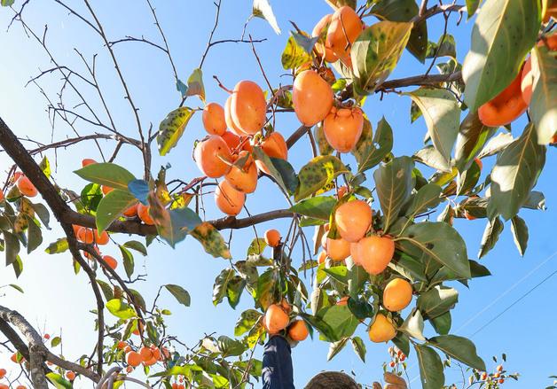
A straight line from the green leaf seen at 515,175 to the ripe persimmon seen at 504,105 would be 0.11 meters long.
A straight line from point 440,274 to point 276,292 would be 0.28 meters long.
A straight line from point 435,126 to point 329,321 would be 0.40 meters long.
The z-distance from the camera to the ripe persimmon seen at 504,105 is 0.76 meters.
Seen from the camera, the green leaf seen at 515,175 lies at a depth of 0.84 meters.
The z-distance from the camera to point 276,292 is 1.23 meters.
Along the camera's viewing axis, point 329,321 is 1.11 meters out.
